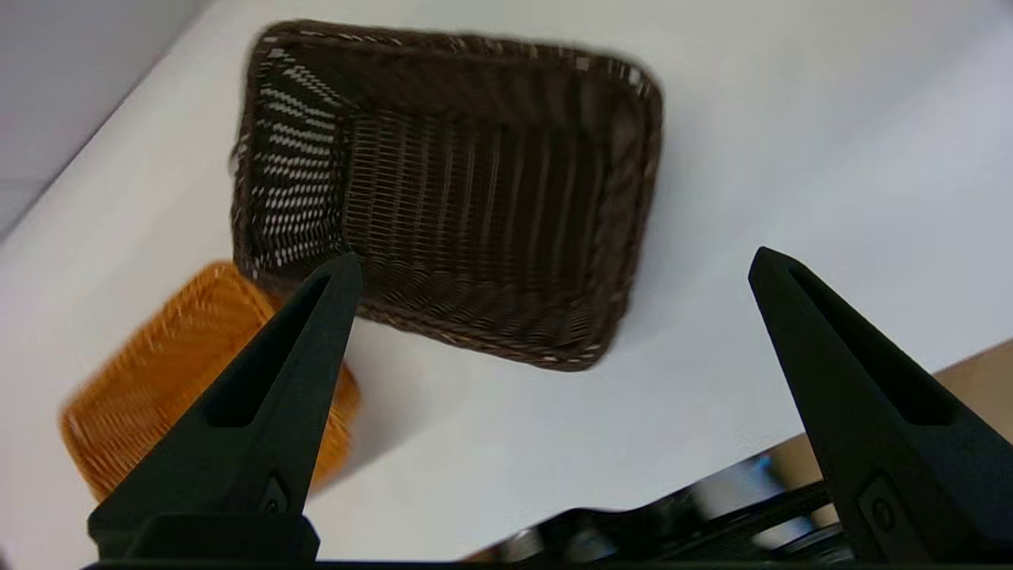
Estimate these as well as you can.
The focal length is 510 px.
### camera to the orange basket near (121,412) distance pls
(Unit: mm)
517 millimeters

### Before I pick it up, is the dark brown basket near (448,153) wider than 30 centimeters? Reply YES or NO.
NO

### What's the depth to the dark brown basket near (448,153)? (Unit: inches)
17.9 inches

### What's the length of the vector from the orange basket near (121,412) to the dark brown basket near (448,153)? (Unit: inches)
16.8 inches

